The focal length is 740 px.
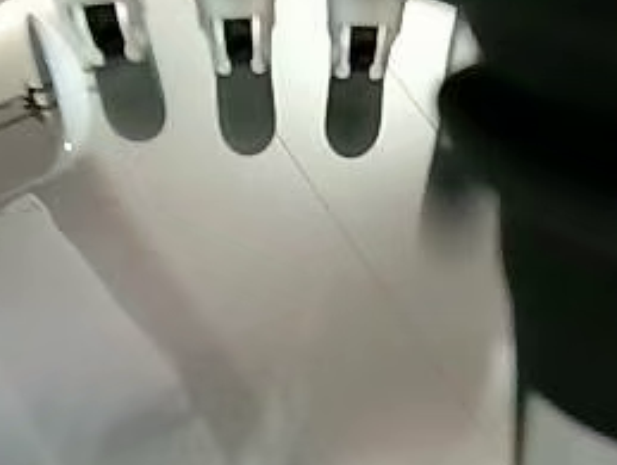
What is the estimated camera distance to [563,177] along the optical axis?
71 millimetres

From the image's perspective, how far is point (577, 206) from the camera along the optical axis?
0.232 ft

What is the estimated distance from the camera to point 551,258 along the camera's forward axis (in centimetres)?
7.7

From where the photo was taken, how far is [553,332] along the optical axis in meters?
0.083
